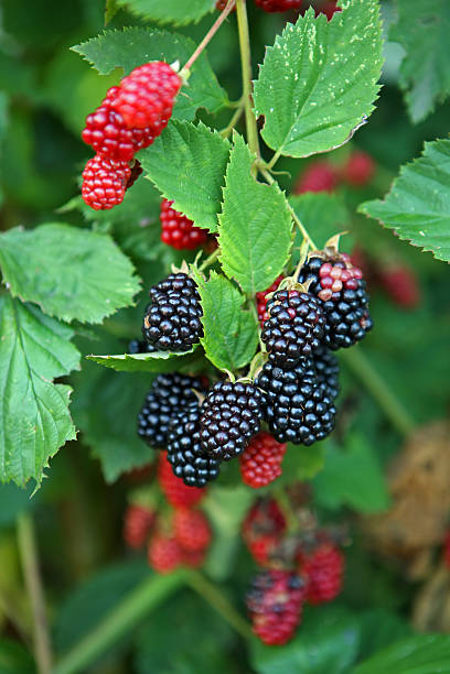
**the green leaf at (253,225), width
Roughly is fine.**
0.02 m

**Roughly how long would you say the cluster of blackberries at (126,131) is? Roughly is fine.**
0.05 m

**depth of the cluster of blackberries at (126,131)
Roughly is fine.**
0.28 m

